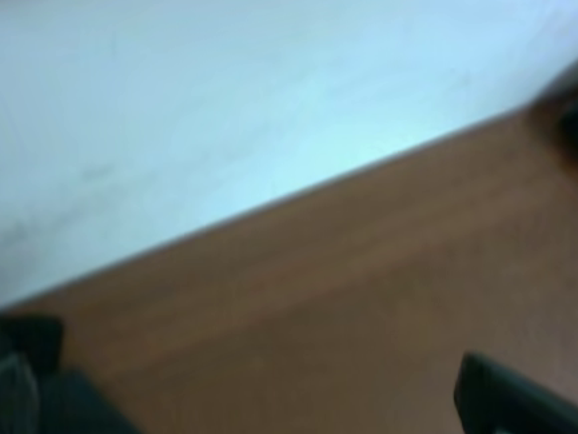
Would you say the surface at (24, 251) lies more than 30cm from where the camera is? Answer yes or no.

Yes

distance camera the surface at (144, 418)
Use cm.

46.6cm from the camera.

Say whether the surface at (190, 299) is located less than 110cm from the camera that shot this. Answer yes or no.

Yes

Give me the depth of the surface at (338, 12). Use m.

About 0.413m from the camera.

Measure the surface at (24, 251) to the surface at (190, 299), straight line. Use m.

Straight line: 0.207m.

